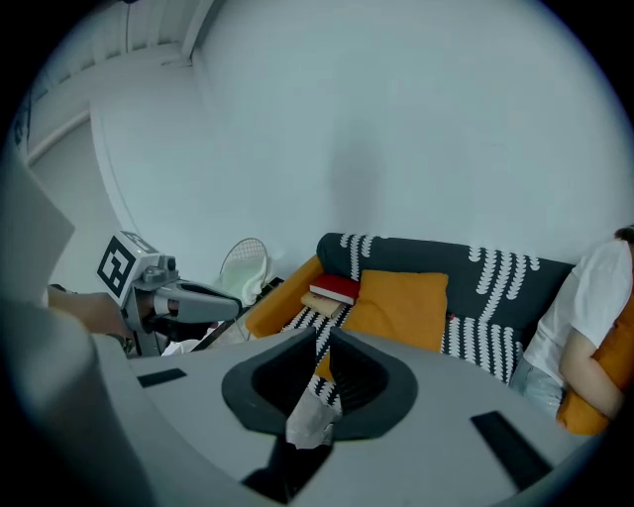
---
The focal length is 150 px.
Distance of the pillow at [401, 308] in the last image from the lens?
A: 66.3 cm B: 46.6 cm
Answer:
B
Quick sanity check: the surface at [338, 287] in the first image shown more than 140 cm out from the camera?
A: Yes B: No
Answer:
B
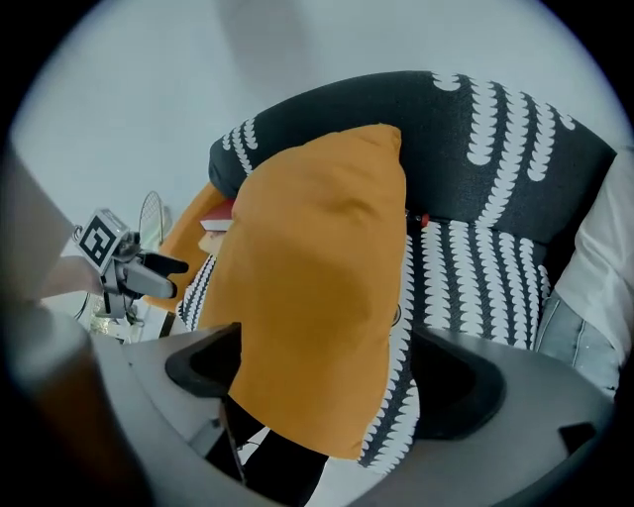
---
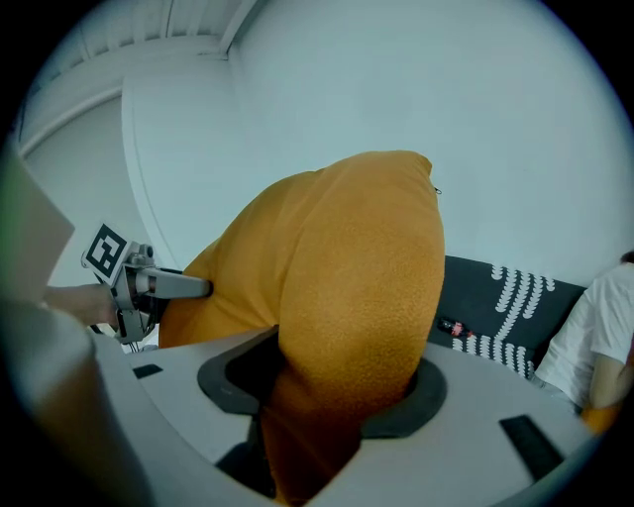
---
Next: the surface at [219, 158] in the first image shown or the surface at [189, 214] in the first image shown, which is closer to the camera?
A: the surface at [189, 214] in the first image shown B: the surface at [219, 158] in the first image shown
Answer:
A
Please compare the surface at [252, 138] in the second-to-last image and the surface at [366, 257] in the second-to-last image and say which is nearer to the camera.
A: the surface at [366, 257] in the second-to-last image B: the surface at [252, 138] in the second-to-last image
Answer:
A
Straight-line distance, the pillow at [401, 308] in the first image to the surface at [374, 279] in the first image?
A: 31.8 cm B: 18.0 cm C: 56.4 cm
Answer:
B
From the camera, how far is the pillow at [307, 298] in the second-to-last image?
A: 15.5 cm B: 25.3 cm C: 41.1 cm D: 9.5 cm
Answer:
A
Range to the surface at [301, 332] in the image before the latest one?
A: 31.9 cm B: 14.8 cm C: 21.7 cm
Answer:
B
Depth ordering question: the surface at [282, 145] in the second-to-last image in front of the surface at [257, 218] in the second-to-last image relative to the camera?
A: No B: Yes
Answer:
A
